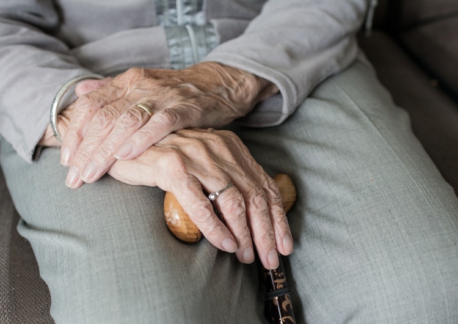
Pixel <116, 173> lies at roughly 19.4 inches from the camera.
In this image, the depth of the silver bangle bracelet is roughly 21.0 inches.
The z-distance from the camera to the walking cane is 19.8 inches.
